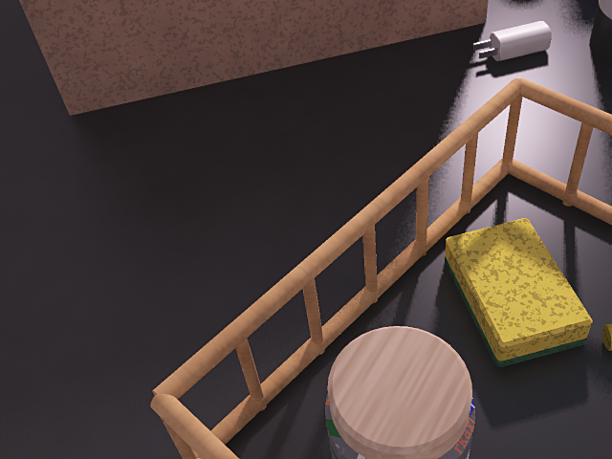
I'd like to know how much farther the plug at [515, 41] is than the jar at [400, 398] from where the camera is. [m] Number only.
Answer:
0.319
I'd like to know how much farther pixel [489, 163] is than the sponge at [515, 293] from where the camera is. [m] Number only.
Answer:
0.108
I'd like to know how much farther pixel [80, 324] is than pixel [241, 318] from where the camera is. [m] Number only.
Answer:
0.110
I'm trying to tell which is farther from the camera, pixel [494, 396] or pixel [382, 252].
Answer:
pixel [382, 252]
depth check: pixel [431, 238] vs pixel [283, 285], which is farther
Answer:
pixel [431, 238]
